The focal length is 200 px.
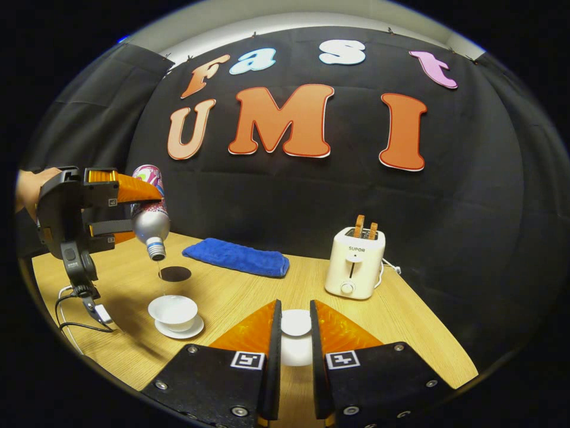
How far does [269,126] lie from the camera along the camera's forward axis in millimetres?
560

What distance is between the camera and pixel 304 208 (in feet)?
1.93

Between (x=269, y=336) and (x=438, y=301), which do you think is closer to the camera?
(x=269, y=336)

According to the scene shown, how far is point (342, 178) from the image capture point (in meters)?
0.53

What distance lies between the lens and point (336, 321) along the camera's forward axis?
0.11 m

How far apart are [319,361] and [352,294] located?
0.35m

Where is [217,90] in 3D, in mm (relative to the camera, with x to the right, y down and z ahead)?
(-292, -593, 608)

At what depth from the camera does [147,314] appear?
0.779 ft

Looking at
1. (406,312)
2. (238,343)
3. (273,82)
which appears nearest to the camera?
(238,343)

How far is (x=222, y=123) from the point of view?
61.6cm

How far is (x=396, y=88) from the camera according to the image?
1.293 feet

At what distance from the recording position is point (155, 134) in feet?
2.44

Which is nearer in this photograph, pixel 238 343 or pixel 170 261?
pixel 238 343

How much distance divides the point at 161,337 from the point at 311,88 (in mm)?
796

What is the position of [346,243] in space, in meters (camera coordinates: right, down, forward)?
(0.125, 0.068, 0.369)

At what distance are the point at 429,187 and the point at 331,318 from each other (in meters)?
0.53

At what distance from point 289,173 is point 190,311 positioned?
1.613 feet
